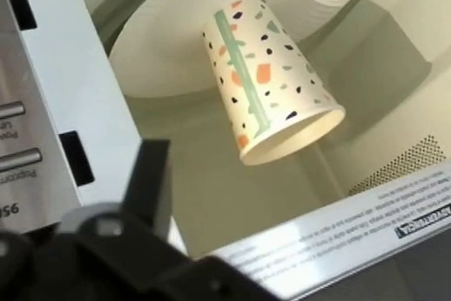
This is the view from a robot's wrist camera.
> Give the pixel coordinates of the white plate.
(164, 27)
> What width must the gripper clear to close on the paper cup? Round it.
About 7 centimeters
